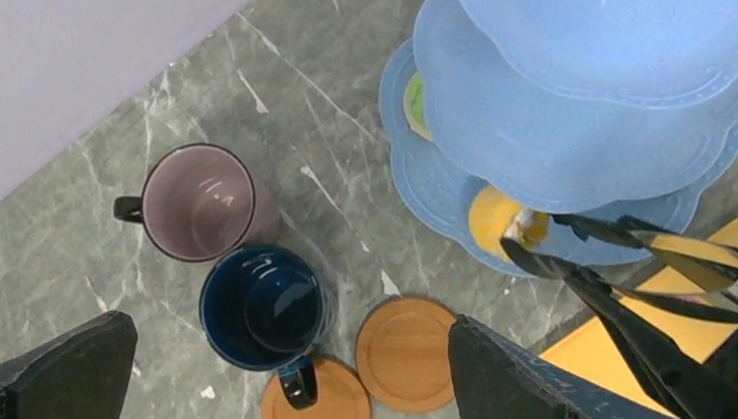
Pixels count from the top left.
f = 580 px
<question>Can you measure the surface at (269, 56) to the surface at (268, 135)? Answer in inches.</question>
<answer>2.9in</answer>
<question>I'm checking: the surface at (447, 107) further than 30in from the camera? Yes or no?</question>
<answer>No</answer>
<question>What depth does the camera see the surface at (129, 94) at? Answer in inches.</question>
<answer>21.0in</answer>
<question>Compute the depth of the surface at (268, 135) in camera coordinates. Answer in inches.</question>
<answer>20.1in</answer>
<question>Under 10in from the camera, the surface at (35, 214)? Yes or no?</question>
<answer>No</answer>
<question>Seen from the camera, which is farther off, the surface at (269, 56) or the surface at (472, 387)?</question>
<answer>The surface at (269, 56)</answer>
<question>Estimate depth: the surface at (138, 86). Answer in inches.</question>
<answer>21.0in</answer>
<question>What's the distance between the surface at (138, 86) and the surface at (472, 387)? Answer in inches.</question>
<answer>19.5in</answer>
